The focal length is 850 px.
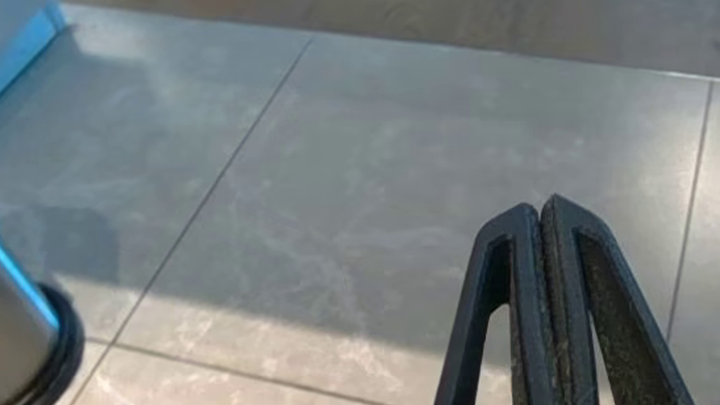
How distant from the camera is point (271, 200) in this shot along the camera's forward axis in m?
1.083

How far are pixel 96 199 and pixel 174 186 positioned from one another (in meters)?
0.101

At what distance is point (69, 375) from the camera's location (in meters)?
0.945

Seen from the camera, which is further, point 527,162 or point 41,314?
point 527,162

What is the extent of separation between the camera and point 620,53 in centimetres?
118.3

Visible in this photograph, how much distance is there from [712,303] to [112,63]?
37.13 inches

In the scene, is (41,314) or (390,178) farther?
(390,178)

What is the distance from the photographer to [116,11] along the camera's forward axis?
144.3cm

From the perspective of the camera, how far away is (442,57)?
4.046ft

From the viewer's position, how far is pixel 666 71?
1.140 meters

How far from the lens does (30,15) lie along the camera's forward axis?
1264 mm

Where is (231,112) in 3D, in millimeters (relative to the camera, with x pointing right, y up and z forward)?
(-177, 122, 1218)

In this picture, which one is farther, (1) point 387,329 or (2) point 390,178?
(2) point 390,178

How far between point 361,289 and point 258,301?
0.390 ft

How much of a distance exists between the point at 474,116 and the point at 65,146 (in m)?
0.564

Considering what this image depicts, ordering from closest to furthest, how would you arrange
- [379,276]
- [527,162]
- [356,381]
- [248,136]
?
[356,381]
[379,276]
[527,162]
[248,136]

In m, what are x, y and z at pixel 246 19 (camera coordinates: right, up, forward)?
(-0.173, 0.284, 1.372)

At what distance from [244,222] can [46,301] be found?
0.240m

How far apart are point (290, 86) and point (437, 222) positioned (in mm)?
349

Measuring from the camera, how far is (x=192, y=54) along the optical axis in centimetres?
132.4

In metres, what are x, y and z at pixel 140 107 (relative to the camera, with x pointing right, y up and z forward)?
(-0.309, 0.132, 1.256)

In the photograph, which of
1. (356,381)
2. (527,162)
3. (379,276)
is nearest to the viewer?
(356,381)

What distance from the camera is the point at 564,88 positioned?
1.146 metres
